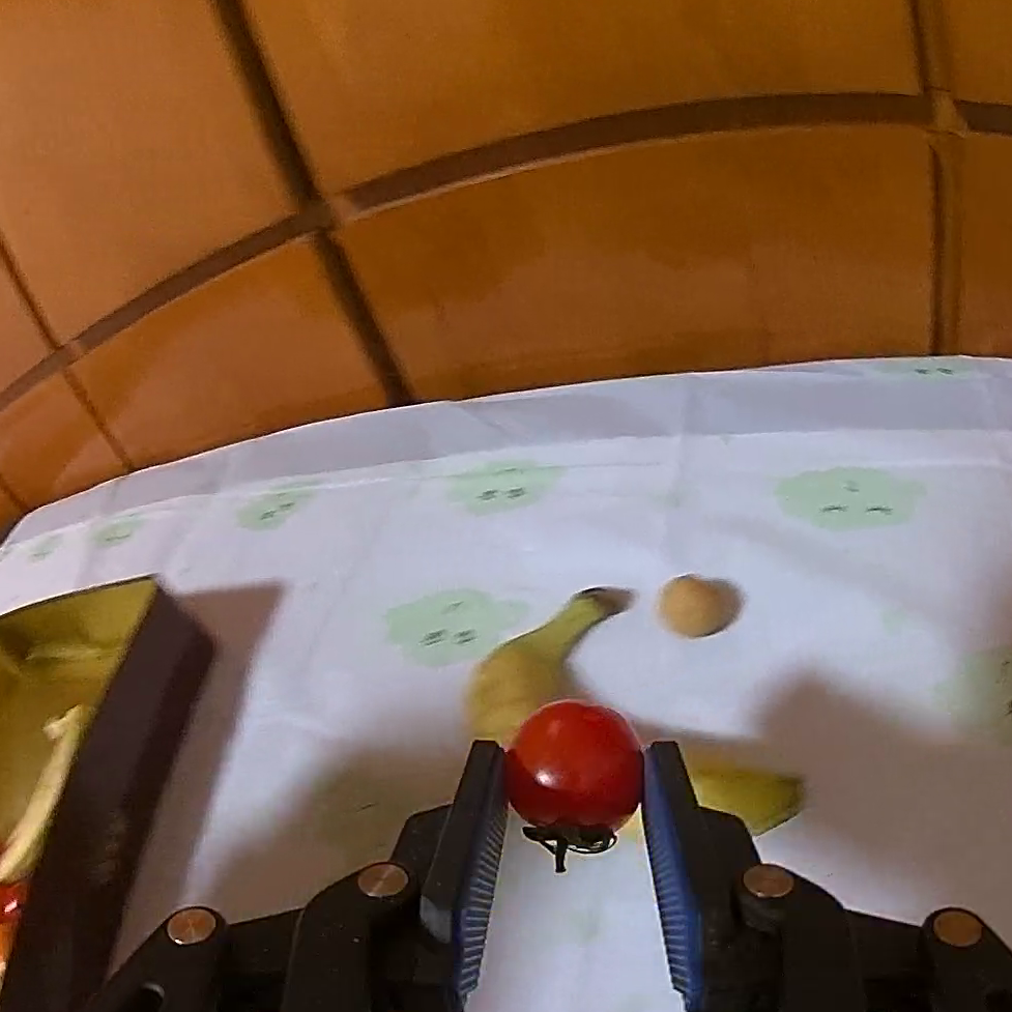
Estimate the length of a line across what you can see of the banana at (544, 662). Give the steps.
True size ≈ 2.6 cm
Edges: (521, 635), (565, 687)
Size in the image = sqrt((565 - 521)^2 + (687 - 635)^2) = 68 px
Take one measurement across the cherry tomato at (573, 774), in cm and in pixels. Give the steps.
True size ≈ 2.5 cm
Edges: (555, 829), (597, 705)
Size in the image = sqrt((597 - 555)^2 + (829 - 705)^2) = 131 px
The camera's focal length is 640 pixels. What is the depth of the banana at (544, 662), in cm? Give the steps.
Distance = focal length * true size / size in the image = 640 * 2.6 / 68 = 24.5 cm
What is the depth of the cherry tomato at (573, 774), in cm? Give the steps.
Distance = focal length * true size / size in the image = 640 * 2.5 / 131 = 12.2 cm
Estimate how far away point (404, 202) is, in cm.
33.6
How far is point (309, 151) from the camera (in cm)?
31.3
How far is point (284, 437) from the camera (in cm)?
46.6
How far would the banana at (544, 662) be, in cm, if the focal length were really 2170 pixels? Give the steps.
Distance = focal length * true size / size in the image = 2170 * 2.6 / 68 = 83.0 cm
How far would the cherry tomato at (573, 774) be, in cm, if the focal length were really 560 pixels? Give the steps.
Distance = focal length * true size / size in the image = 560 * 2.5 / 131 = 10.7 cm
